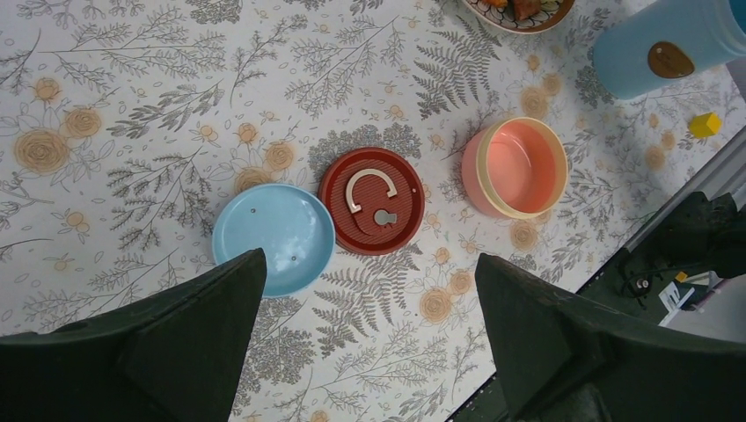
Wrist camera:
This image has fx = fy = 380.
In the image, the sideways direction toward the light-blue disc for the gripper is left.
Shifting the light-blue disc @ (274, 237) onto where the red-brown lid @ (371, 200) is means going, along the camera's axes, 3.7 inches to the right, 1.5 inches up and 1.1 inches forward.
